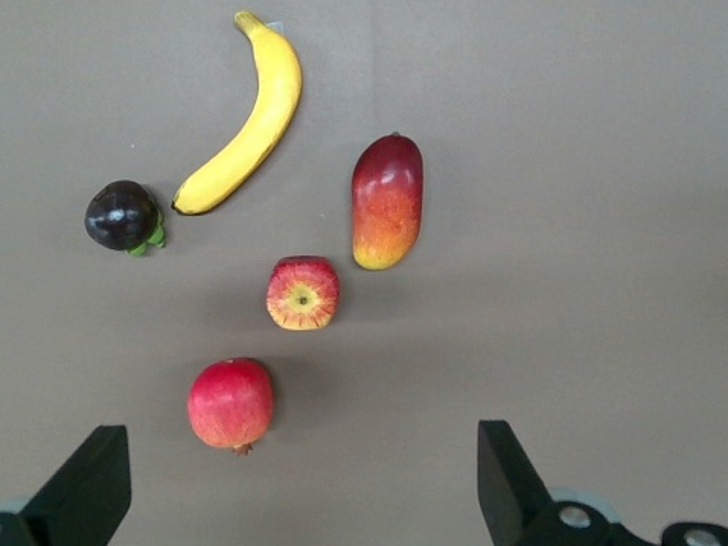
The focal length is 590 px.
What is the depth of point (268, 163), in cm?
55.3
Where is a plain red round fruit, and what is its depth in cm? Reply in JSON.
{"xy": [229, 397], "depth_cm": 51.3}
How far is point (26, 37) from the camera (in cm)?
53.6
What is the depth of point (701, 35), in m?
0.54
